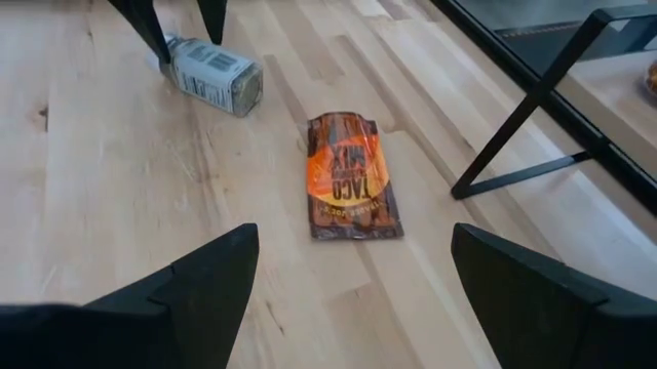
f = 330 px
which one closer to camera, the point at (x=609, y=197) or the orange-red flat packet @ (x=350, y=189)? -> The orange-red flat packet @ (x=350, y=189) is nearer.
Is the point at (x=569, y=183) further back in the scene than the point at (x=620, y=24)? -> Yes.
Find the real distance, not the image one, between the point at (x=620, y=24) and the orange-red flat packet @ (x=350, y=189). -> Straight line: 20.9 cm.
What is the depth value of the point at (x=88, y=255)? -> Roughly 24.1 cm from the viewpoint.
How far back from the lens is the point at (x=409, y=15)? -> Around 51.6 cm.
which one closer to camera, the point at (x=262, y=282) or the point at (x=382, y=130)? -> The point at (x=262, y=282), I think.
